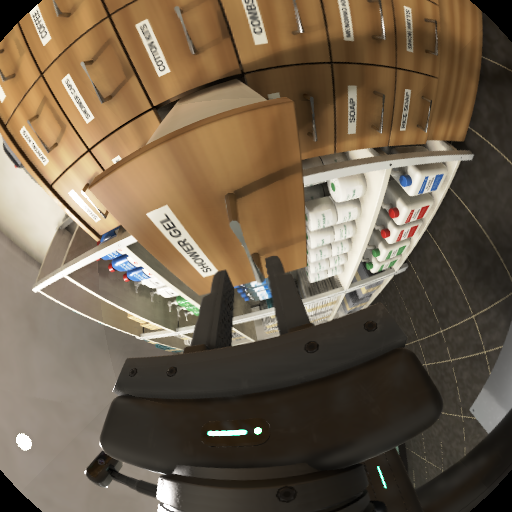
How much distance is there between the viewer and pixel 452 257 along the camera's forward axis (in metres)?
0.64

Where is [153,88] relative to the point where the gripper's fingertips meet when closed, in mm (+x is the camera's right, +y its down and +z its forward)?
(-172, -304, 75)

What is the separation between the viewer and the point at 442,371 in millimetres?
708

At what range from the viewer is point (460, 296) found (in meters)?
0.60

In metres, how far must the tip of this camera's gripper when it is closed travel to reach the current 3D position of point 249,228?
0.06

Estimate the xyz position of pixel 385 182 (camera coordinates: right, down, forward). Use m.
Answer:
(0.363, -0.206, 0.457)

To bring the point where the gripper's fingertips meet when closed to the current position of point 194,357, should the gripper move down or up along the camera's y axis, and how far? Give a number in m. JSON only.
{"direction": "down", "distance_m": 0.023}

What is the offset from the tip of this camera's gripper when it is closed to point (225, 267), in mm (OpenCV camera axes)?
(-32, 0, 87)

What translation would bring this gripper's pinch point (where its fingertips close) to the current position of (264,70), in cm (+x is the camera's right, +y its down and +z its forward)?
(2.0, -33.8, 9.1)

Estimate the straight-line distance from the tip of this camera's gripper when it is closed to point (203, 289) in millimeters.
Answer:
146

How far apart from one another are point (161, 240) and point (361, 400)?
19.4 cm

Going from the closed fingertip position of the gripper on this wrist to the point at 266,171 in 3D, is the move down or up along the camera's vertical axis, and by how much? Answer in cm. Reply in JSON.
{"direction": "up", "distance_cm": 7.8}

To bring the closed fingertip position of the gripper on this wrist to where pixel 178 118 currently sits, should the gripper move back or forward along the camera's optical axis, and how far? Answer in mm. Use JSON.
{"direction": "forward", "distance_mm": 22}

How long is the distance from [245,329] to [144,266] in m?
1.19

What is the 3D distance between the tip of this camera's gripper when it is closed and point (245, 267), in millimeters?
96

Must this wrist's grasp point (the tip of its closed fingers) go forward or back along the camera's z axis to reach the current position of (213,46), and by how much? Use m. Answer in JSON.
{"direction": "forward", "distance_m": 0.039}

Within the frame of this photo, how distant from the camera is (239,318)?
115.5 centimetres

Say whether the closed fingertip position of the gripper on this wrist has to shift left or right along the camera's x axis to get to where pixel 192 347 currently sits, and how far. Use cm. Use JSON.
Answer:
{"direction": "left", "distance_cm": 2.4}

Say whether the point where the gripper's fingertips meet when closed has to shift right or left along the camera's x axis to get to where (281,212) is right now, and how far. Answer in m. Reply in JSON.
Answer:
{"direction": "right", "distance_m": 0.029}

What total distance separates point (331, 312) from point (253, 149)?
166.2cm
